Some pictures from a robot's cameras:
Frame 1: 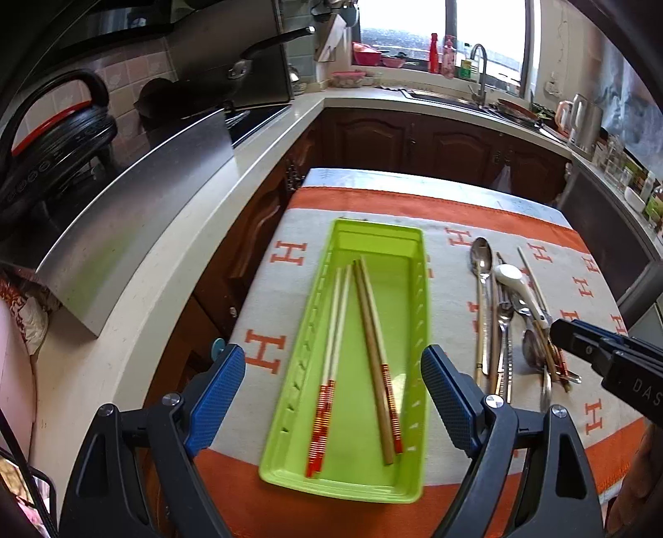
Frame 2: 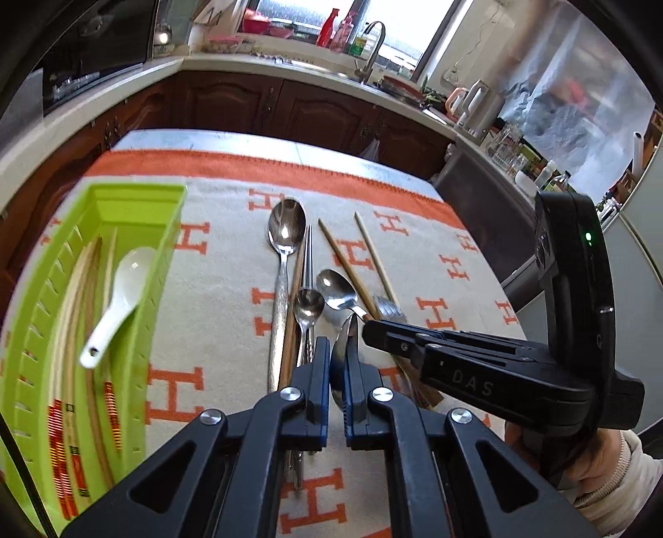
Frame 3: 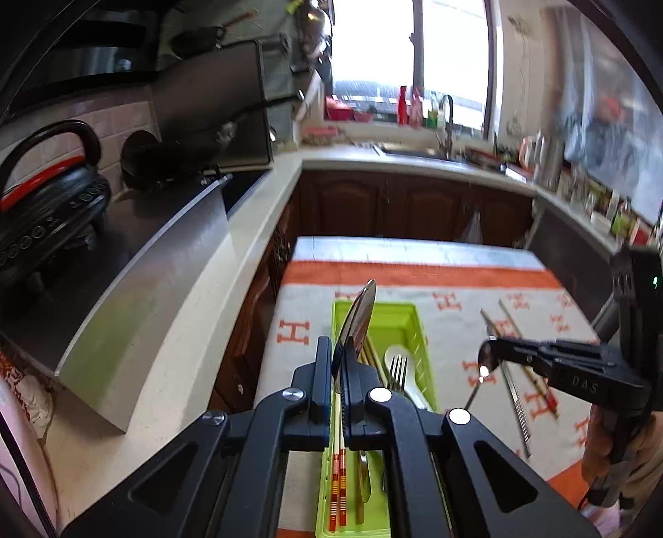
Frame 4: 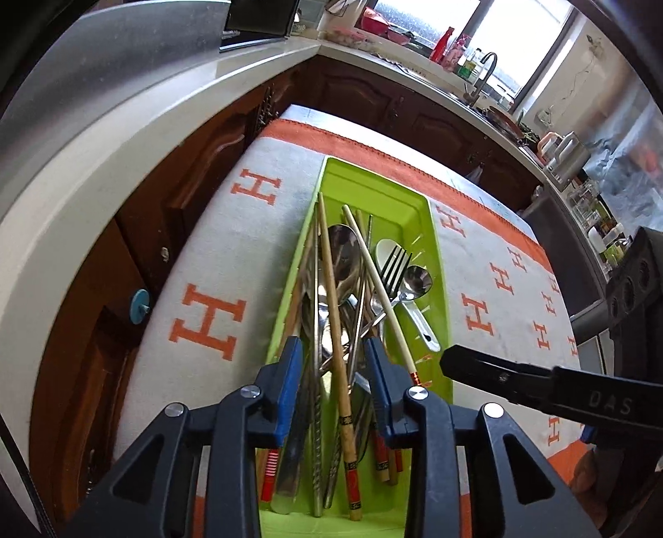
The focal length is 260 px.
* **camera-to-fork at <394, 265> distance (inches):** 8.2
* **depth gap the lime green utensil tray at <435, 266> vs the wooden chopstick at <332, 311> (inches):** 1.8
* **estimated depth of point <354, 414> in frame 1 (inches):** 8.3
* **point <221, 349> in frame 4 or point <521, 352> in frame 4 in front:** point <221, 349> in frame 4
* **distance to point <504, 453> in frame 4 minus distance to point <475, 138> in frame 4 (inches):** -27.2
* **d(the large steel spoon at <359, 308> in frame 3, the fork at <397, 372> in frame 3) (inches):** 7.6
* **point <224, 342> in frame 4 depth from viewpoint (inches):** 6.1
